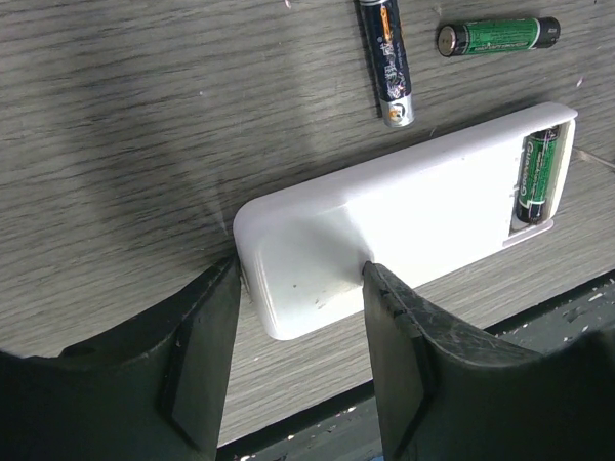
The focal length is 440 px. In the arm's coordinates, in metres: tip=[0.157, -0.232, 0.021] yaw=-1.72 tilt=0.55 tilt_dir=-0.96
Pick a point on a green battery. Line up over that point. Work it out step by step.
Green battery: pixel (538, 156)
Spot straight below the gripper: (298, 270)
Offset right in the picture ≈ 0.097 m
Offset up in the picture ≈ 0.028 m
Picture right, in the arm's axes = (cos(yaw), sin(yaw)) = (cos(-1.72), sin(-1.72)) = (-0.149, -0.989)
Picture up, in the arm's axes = (-sin(yaw), cos(yaw)) = (0.989, -0.149)
Move = offset right × picture right + offset up × picture up = 0.097 × (-0.149, -0.989) + 0.028 × (0.989, -0.149) = (0.013, -0.100) m
Target = tip + move = (0.157, -0.232) + (0.013, -0.100) = (0.170, -0.332) m
Length of the move = √(0.013² + (-0.100)²) = 0.101 m
Already lined up (within 0.02 m)? 0.101 ≥ 0.02, so no
